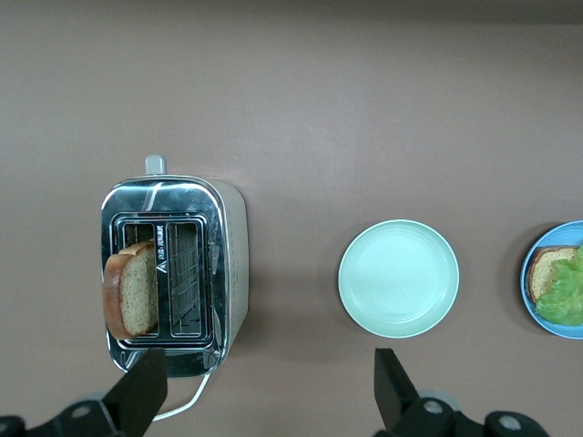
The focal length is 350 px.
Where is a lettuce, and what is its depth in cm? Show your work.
Location: (559, 305)
Edge pixels: (559, 260), (559, 323)
Size in pixels = 323 - 260 = 63 px
Physical size ≈ 10.5 cm
Distance from the camera = focal length * physical size / size in pixels = 350 * 10.5 / 63 = 58.3 cm
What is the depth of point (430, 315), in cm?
58.9
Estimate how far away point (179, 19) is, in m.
0.570
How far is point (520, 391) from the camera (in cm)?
60.8
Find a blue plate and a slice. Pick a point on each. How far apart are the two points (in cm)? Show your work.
Blue plate: pixel (399, 272), depth ≈ 59.1 cm
Slice: pixel (130, 290), depth ≈ 39.2 cm
Gap in the image plane ≈ 35.9 cm
Depth gap = 59.1 - 39.2 = 19.9 cm
Total distance = sqrt(gap in the image plane^2 + depth gap^2) = sqrt(35.9^2 + 19.9^2) = 41.0 cm
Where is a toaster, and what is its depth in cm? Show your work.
Location: (193, 218)
Edge pixels: (174, 175), (174, 377)
Size in pixels = 377 - 175 = 202 px
Physical size ≈ 24.5 cm
Distance from the camera = focal length * physical size / size in pixels = 350 * 24.5 / 202 = 42.5 cm
